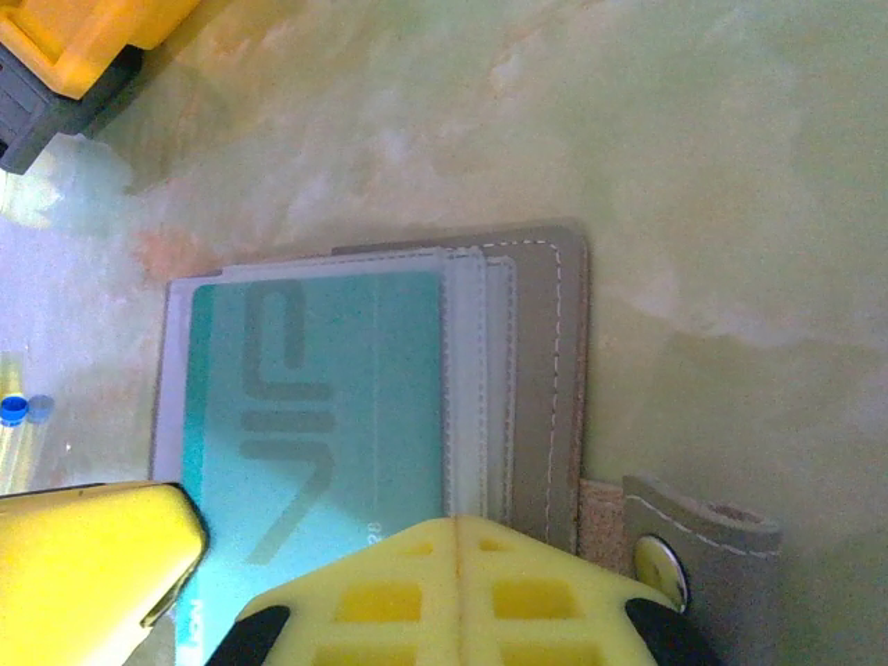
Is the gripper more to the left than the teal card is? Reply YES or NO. NO
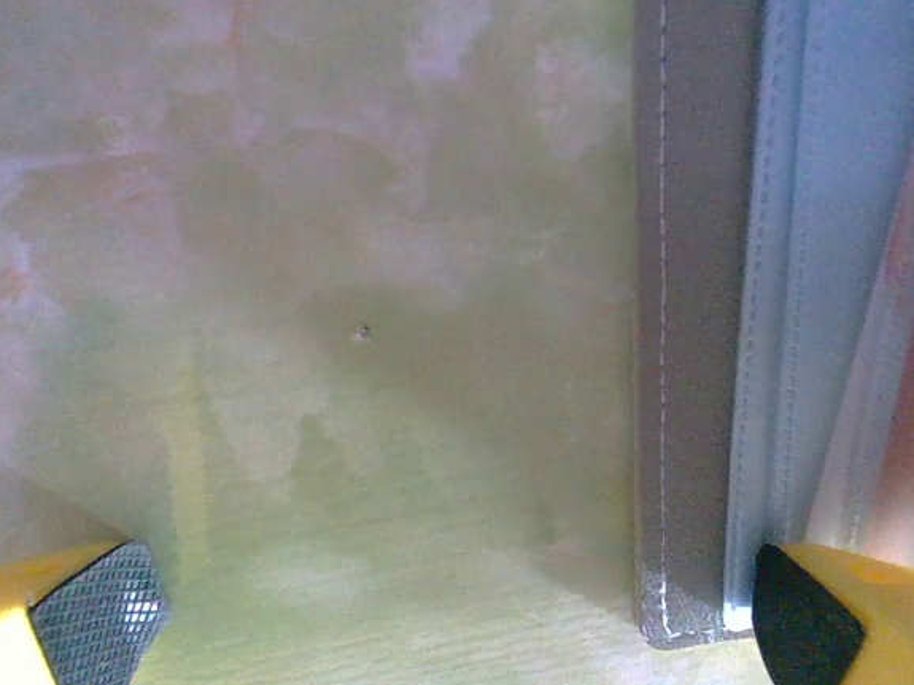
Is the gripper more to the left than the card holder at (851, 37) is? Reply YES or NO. YES
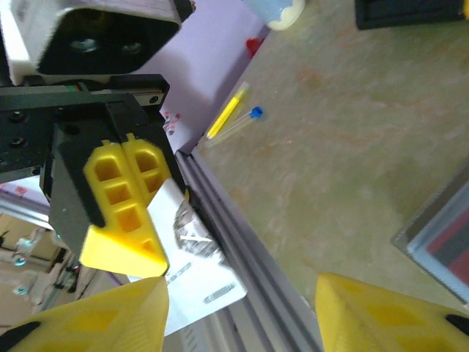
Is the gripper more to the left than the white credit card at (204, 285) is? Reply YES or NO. NO
